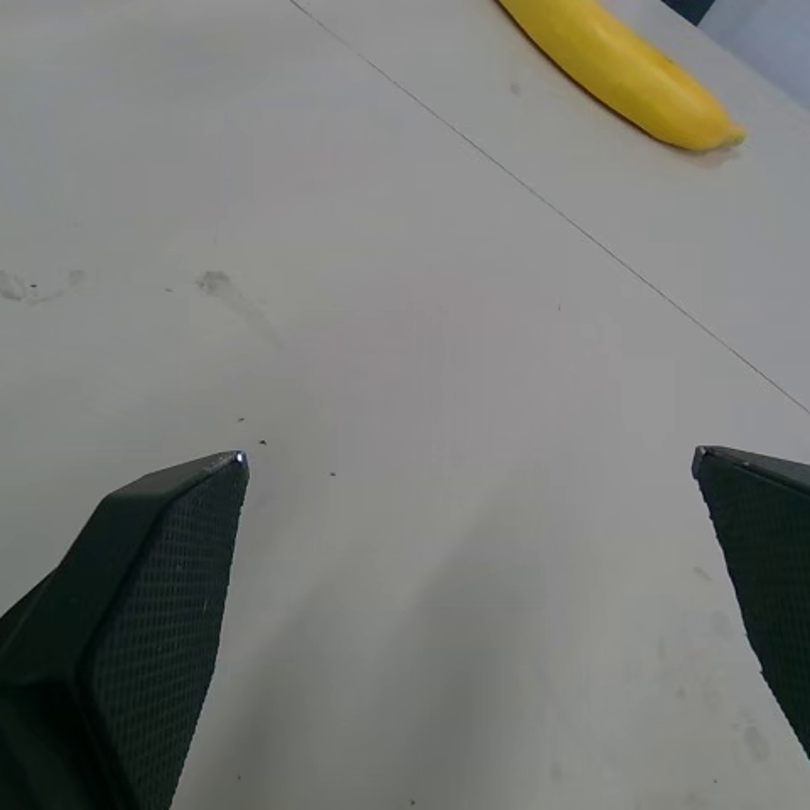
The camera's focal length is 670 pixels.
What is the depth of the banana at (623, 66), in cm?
33.5
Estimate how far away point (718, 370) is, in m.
0.256
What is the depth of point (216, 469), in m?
0.089
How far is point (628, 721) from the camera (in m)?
0.148
